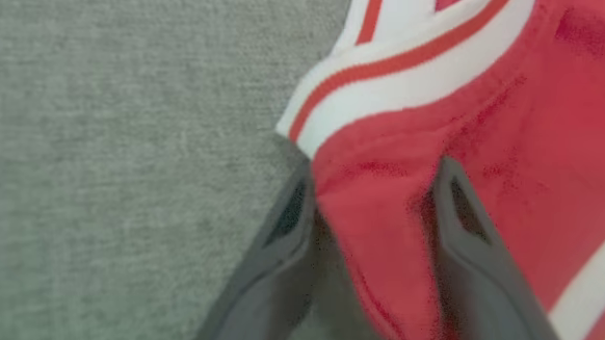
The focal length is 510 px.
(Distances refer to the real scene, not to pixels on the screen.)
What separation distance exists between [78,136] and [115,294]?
1.16 inches

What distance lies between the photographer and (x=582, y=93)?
5.00 inches

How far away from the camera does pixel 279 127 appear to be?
0.340 feet

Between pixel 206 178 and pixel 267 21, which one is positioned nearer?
pixel 206 178

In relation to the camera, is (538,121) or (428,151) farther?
(538,121)

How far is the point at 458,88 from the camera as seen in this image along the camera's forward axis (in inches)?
4.12

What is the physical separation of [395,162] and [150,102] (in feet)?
0.159

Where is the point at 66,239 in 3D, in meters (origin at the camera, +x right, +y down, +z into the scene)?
(-0.037, 0.011, 0.085)

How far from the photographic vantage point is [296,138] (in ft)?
0.333

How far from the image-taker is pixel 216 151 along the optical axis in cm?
9.9

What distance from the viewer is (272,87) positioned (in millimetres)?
109

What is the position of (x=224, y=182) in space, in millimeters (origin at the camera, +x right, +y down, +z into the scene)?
(-14, 2, 96)

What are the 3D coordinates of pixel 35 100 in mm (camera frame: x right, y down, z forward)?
(-47, -13, 96)

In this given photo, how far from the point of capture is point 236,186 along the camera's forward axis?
0.315 feet

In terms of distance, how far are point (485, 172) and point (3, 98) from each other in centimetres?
9.5

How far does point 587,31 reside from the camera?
13.3cm

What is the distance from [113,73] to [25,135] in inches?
0.77

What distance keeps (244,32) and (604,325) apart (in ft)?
0.322

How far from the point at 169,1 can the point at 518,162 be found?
87mm

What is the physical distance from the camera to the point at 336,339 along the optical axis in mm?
88
